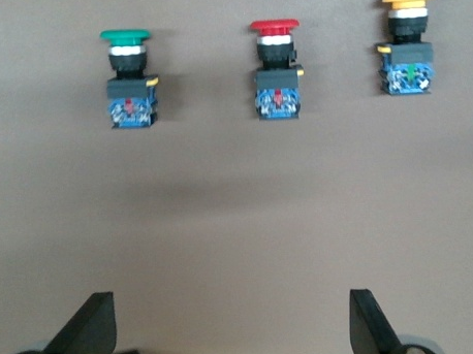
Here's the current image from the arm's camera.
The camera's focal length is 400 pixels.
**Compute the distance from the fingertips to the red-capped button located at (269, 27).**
20.6 centimetres

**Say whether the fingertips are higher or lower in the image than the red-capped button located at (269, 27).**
lower

